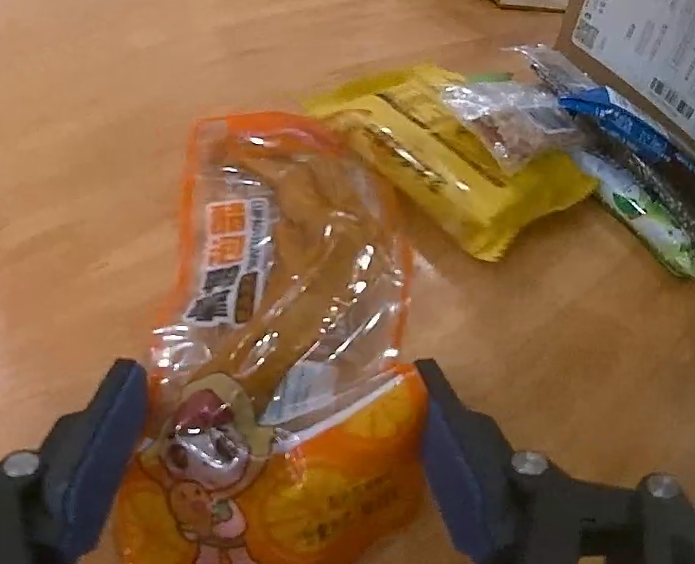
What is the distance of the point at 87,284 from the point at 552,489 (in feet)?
0.47

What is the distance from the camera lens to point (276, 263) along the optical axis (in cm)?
14.2

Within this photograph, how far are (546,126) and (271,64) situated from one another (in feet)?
0.47

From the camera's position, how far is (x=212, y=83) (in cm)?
21.9

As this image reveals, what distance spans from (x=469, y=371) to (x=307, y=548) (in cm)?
7.2

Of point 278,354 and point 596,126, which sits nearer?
point 278,354

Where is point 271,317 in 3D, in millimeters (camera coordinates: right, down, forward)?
(-20, 10, 129)

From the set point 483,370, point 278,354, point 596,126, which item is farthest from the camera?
point 596,126

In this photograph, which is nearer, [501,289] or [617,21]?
[501,289]

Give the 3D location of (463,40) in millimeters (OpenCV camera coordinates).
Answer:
(79, -151, 280)

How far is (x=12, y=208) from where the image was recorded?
15.7 cm

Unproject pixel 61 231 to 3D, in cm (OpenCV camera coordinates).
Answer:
(-10.2, -1.7, 15.4)

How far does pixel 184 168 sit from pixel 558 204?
5.71 inches

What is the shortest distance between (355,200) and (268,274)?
40 mm

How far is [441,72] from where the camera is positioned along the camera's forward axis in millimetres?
212

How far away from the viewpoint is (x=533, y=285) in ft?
0.54

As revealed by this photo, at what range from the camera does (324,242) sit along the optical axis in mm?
146

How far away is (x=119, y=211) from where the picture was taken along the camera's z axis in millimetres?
163

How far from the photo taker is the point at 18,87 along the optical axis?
0.21 meters

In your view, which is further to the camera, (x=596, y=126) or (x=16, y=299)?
(x=596, y=126)

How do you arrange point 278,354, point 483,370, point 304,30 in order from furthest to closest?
point 304,30 → point 483,370 → point 278,354

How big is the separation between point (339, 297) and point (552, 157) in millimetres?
108

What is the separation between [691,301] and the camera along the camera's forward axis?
0.17 meters
